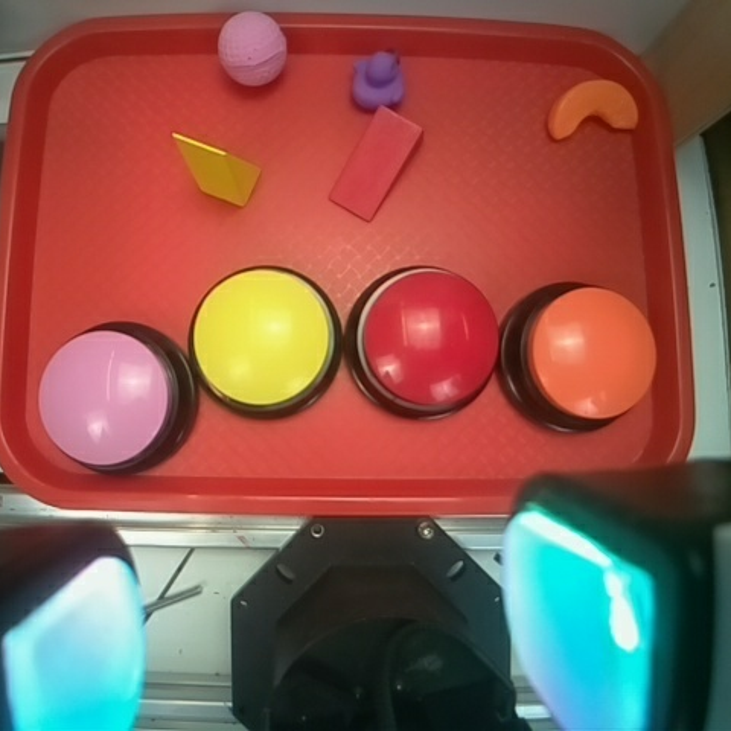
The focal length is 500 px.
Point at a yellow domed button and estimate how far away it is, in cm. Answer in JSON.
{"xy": [264, 338], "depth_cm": 26.1}
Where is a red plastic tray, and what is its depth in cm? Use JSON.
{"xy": [35, 230], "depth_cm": 29.7}
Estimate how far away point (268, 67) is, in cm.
28.2
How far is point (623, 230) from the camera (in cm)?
30.7
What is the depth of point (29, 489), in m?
0.273
